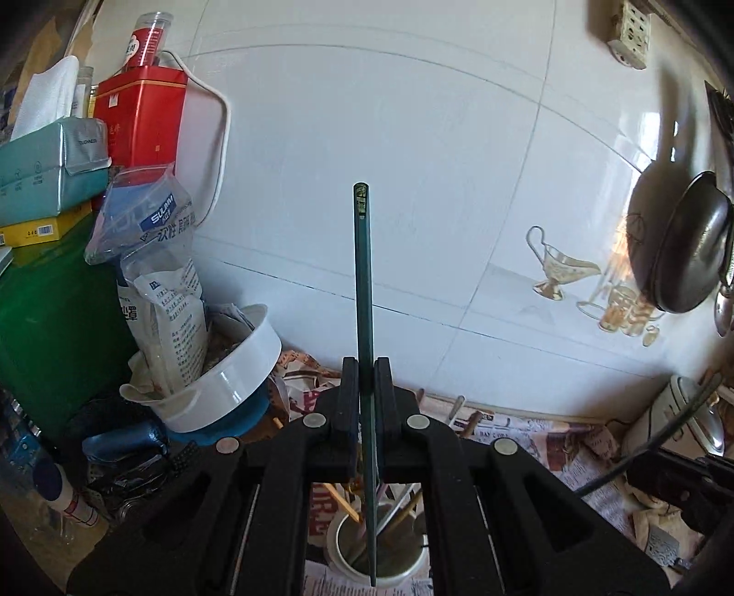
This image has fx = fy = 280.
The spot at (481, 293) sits 326 mm from the camera.
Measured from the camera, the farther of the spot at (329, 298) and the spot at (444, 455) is the spot at (329, 298).
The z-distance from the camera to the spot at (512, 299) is 323 mm.
